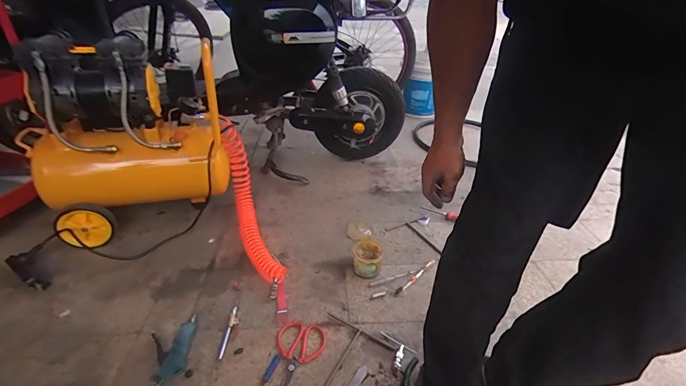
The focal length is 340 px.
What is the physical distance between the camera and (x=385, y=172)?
1449 millimetres

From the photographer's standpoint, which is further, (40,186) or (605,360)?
(40,186)

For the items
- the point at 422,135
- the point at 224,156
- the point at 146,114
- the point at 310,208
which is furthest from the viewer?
the point at 422,135

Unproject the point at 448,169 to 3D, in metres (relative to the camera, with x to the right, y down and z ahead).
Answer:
(0.168, -0.038, 0.550)

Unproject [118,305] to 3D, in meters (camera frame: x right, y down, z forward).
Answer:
(-0.544, 0.272, 0.836)

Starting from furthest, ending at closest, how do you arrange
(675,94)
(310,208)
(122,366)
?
(310,208) → (122,366) → (675,94)

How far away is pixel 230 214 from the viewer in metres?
1.16

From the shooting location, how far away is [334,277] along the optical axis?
95.7cm

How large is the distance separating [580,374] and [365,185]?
0.94 m

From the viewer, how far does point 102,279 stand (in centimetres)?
88.3

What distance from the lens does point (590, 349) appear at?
0.47 m

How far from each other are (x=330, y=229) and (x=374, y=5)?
0.90 metres

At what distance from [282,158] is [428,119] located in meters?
0.85

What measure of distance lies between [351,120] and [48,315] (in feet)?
3.50

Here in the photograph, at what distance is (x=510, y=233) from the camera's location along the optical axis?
48.5 centimetres

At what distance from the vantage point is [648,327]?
38.3 cm

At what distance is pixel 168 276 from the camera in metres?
0.93

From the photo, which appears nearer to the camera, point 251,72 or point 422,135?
point 251,72

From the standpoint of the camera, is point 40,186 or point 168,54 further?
point 168,54

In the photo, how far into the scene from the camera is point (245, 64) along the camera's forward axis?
1.28 m

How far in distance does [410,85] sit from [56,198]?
1603 millimetres

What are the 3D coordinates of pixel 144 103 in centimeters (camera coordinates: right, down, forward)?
(-53.3, -24.1, 92.8)

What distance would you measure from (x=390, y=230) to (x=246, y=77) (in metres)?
0.78
